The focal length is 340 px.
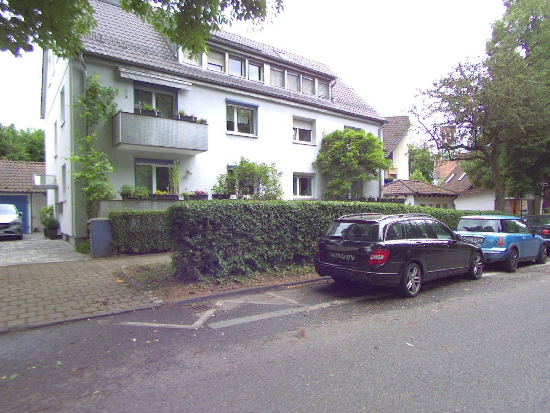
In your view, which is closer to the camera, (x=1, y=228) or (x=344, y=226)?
(x=344, y=226)

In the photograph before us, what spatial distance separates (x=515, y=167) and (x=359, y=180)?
8788 mm

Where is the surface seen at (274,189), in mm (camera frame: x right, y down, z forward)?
(-38, -668, 14089)

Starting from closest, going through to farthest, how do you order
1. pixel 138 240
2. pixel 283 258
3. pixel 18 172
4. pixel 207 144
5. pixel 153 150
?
pixel 283 258
pixel 138 240
pixel 153 150
pixel 207 144
pixel 18 172

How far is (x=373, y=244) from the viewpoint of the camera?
5919 millimetres

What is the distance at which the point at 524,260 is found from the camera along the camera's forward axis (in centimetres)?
1063

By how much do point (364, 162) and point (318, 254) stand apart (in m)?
12.6

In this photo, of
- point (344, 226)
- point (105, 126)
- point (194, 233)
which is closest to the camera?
point (194, 233)

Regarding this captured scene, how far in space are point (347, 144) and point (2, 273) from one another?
1566 cm

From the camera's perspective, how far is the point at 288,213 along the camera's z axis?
7915 mm

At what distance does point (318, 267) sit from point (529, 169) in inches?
825

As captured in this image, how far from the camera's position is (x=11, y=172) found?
18.9 meters

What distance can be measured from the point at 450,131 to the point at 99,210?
15089 millimetres

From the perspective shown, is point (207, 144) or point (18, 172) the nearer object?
point (207, 144)

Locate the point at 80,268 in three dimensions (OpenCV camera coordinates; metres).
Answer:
(-4.48, 1.36, 7.54)

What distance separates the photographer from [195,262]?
653 centimetres

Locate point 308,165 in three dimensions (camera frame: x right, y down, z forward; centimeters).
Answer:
(184, -218, 1865)

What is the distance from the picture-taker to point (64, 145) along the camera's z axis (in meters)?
12.2

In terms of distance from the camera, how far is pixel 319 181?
19148 mm

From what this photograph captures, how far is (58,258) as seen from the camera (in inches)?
342

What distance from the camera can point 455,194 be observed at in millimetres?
34651

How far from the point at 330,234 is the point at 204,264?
2504mm
